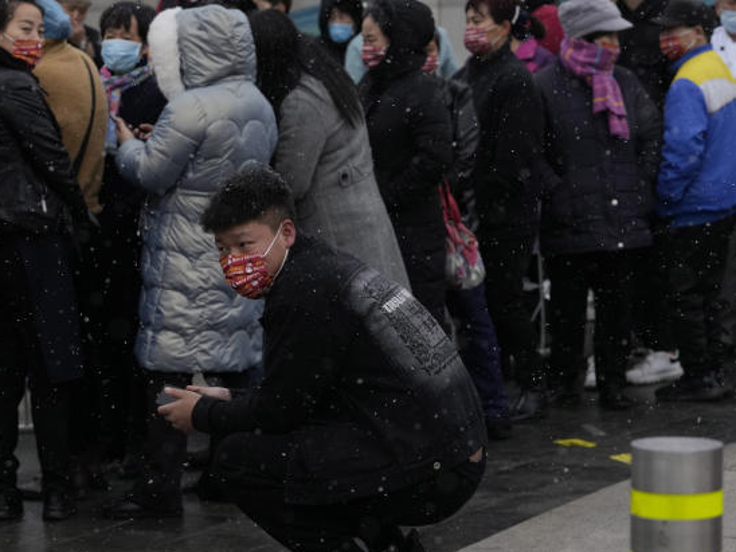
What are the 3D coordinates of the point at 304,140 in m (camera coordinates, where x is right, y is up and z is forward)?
(-0.25, 0.53, 13.41)

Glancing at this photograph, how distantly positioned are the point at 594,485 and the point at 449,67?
6269 millimetres

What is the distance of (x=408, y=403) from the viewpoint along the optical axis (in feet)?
32.4

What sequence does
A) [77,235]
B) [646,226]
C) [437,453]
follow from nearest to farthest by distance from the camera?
[437,453]
[77,235]
[646,226]

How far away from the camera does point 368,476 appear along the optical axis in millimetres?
9823

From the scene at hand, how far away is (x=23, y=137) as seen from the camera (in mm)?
12930

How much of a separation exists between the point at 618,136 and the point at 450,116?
58.3 inches

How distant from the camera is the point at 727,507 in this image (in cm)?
1252

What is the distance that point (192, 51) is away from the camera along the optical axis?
516 inches

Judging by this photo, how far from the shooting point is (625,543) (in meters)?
11.5

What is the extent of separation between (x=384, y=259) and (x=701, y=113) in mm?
3600

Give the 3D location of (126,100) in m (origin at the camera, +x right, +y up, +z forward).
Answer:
(-1.03, 0.75, 14.54)

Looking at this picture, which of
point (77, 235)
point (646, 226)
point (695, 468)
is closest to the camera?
point (695, 468)

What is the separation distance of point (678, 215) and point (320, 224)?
152 inches

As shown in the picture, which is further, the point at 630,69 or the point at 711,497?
the point at 630,69

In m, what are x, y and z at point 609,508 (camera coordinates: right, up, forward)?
(0.90, -0.87, 12.79)

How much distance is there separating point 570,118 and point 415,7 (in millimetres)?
1616

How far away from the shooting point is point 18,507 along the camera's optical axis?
13.5 m

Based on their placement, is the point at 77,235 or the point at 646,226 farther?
the point at 646,226

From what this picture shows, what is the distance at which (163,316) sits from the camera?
518 inches

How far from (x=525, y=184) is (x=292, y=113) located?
2805 mm

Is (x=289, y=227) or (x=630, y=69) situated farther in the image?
(x=630, y=69)

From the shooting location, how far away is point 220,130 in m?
13.0
